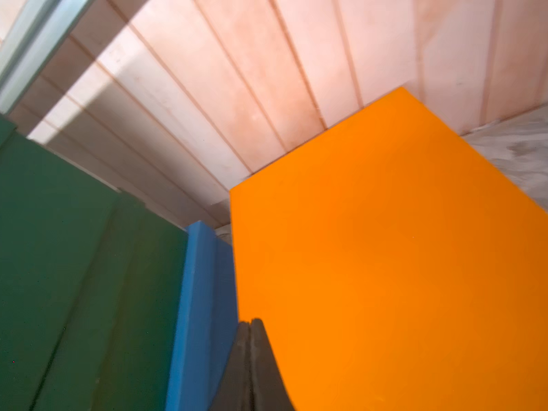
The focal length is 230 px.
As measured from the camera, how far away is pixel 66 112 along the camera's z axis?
0.31 meters

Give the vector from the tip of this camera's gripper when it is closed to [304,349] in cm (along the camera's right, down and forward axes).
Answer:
(3.4, 6.6, 10.7)

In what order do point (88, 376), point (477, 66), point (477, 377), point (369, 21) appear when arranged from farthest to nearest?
point (477, 66) → point (369, 21) → point (88, 376) → point (477, 377)

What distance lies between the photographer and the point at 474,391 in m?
0.15

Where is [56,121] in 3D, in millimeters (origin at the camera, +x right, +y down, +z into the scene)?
(-336, -121, 322)

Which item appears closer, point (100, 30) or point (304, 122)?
point (100, 30)

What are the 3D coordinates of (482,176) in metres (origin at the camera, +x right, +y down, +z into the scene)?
(0.163, -0.022, 0.198)

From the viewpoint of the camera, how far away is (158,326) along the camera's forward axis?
0.25 m

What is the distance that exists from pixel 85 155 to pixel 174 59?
0.25 m

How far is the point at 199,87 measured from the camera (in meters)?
0.29

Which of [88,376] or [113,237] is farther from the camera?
[113,237]

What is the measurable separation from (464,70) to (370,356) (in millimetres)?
321

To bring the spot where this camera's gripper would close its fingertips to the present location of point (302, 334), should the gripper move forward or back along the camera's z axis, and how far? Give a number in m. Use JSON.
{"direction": "forward", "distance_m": 0.113}

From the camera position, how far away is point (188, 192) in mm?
453

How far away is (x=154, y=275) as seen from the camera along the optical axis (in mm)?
266

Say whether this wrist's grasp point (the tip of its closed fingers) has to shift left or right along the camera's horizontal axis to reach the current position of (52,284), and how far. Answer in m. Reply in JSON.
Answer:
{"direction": "left", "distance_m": 0.173}

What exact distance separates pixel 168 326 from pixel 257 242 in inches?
5.47

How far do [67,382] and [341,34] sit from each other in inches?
15.47

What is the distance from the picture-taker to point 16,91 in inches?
9.52

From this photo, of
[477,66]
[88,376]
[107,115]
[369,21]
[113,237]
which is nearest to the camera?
[88,376]

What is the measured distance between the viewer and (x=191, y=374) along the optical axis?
0.24 meters

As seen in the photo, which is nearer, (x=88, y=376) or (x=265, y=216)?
(x=88, y=376)

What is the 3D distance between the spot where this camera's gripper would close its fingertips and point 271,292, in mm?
150

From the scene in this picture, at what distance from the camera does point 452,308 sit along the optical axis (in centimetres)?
17.0

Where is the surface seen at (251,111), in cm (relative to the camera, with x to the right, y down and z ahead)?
(-3.3, -12.5, 32.3)

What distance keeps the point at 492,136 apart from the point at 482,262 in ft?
0.76

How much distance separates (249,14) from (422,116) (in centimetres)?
20.3
